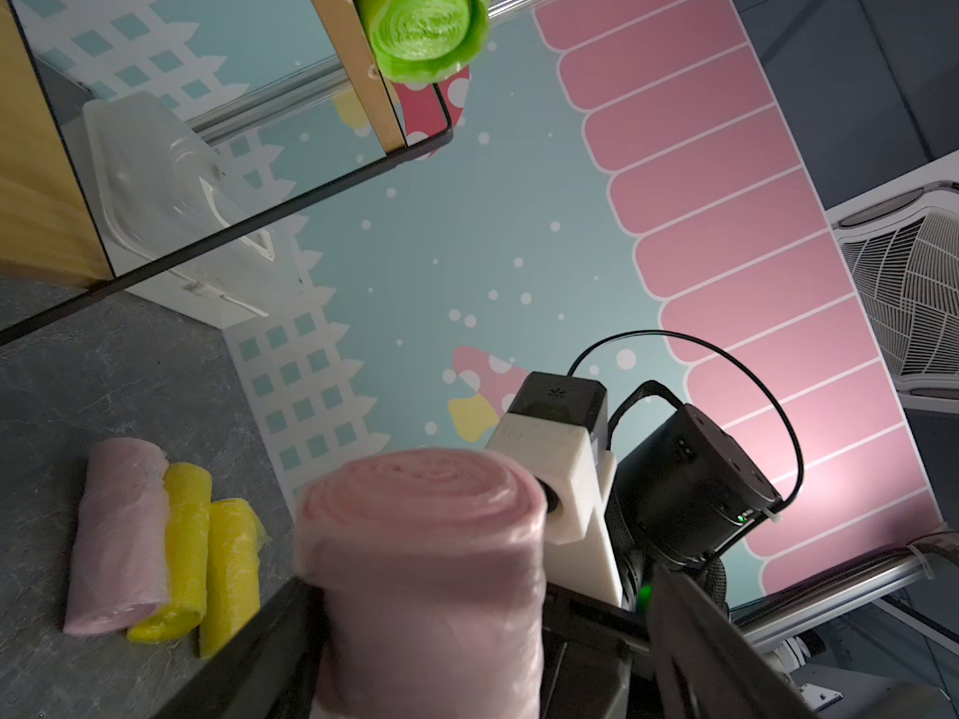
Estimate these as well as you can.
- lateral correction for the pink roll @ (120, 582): left
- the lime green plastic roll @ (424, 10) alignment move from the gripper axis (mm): 21 left, 122 up
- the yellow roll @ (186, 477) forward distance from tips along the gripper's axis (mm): 251
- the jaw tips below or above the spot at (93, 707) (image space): above
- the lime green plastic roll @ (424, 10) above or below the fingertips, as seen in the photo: above
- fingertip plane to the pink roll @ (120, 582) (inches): 5.7
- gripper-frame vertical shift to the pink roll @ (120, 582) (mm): 184 down
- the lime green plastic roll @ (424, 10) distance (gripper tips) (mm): 190
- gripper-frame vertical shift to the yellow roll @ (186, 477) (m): 0.188 down
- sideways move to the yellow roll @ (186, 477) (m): 0.268 left
